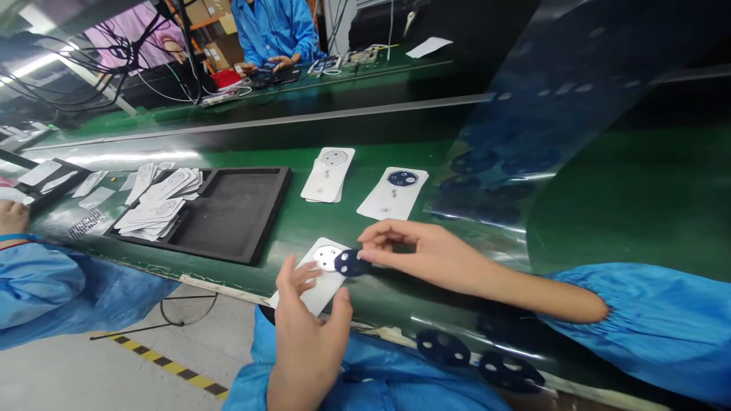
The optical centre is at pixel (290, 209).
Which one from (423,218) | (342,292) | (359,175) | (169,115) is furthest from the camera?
(169,115)

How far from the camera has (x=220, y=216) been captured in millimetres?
428

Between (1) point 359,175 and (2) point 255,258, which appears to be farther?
(1) point 359,175

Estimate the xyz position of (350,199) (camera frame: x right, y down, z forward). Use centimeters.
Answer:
(12.3, -2.6, 37.0)

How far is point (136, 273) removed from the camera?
0.644 metres

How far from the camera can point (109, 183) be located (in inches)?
27.84

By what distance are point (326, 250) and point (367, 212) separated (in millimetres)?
124

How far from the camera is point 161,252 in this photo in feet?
1.422

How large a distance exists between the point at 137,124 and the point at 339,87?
1411mm

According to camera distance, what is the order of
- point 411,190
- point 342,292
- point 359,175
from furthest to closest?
point 359,175 > point 411,190 > point 342,292

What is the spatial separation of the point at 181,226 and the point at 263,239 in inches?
9.44

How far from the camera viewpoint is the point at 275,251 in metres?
0.345

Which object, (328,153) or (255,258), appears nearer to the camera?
(255,258)

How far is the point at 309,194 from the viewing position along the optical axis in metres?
0.389

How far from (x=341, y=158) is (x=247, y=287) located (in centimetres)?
38.5

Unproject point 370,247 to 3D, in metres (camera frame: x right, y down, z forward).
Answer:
(0.101, 0.064, 0.228)

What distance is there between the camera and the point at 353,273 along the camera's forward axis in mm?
225

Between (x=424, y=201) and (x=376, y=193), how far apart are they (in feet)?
0.268

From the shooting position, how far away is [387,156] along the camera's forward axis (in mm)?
491

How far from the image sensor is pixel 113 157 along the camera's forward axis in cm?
86.6

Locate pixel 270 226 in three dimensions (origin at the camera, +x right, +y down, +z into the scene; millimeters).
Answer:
(-39, 46, 363)

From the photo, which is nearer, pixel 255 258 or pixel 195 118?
pixel 255 258

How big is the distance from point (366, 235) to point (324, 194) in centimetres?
18.2
